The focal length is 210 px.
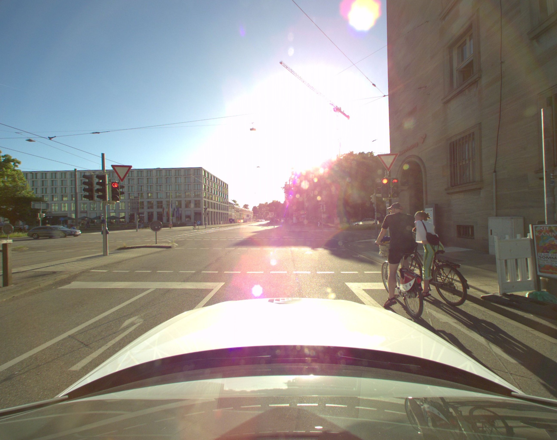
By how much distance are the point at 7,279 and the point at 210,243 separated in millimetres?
9198

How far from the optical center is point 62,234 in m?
24.7

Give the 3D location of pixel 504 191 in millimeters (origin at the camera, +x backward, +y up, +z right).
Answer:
(-7085, 906, 7546)

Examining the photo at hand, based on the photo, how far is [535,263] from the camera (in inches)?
143

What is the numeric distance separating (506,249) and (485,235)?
5.42 m

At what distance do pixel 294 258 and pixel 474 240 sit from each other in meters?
7.09

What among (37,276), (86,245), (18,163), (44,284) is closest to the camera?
(44,284)

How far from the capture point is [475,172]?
26.4 ft

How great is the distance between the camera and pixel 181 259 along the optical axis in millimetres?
8342

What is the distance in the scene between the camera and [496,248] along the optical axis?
12.0 ft

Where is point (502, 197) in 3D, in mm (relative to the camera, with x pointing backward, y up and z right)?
(-7119, 706, 7501)

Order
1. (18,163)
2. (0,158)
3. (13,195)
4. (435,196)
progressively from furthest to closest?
(18,163) → (0,158) → (13,195) → (435,196)

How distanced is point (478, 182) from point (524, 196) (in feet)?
5.19

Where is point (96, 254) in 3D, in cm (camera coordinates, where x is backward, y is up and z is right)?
(-999, -168, -892)

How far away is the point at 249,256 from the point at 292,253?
81.4 inches

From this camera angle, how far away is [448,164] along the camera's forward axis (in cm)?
934

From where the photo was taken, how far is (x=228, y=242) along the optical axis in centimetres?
1446

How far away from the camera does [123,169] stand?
9.17 meters

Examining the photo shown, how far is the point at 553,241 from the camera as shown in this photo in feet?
11.3

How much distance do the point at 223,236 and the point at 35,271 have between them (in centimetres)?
1365

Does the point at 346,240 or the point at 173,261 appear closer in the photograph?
the point at 173,261

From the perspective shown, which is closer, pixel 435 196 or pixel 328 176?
pixel 435 196

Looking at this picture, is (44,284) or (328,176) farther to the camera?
(328,176)
